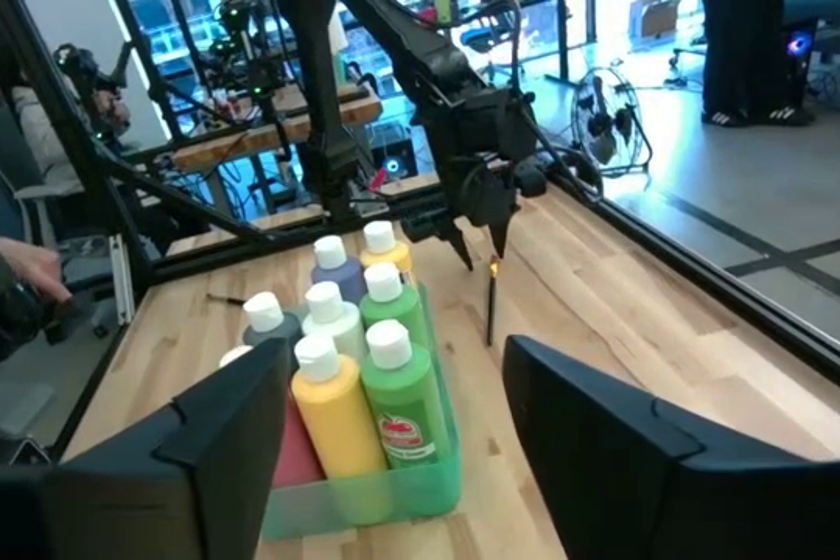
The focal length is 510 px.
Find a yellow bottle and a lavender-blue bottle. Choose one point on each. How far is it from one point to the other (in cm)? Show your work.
Yellow bottle: pixel (329, 394), depth ≈ 33.8 cm
Lavender-blue bottle: pixel (339, 269), depth ≈ 47.5 cm
Difference in the image plane ≈ 8.4 cm
Depth difference = 47.5 − 33.8 = 13.7 cm
Distance = √(difference in the image plane² + depth difference²) = √(8.4² + 13.7²) = 16.1 cm
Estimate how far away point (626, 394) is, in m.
0.08
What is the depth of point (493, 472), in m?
0.41
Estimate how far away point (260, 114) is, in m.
1.92
